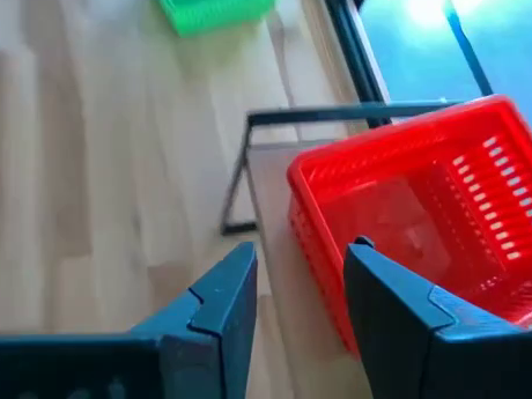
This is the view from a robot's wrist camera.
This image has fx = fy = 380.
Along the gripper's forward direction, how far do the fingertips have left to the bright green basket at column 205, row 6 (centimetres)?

37.8 centimetres from the fingertips.

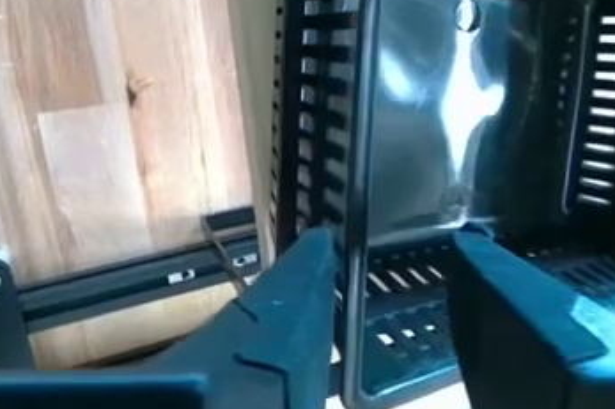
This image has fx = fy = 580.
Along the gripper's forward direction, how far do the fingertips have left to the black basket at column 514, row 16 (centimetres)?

11.5 centimetres from the fingertips.

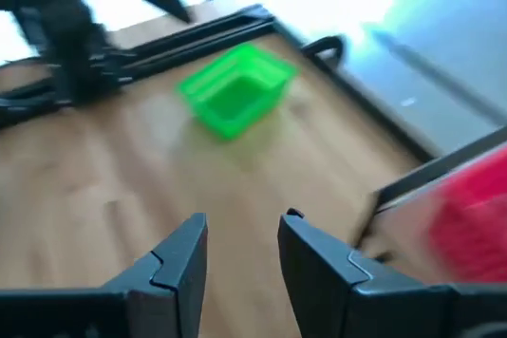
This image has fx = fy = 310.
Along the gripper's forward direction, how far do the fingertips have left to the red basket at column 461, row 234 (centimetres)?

7.6 centimetres from the fingertips.

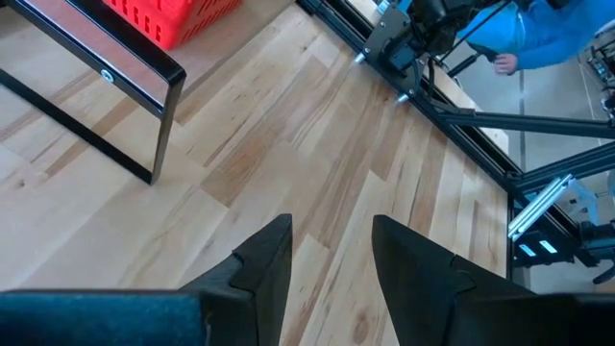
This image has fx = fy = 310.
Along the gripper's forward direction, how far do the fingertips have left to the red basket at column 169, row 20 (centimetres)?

8.1 centimetres from the fingertips.

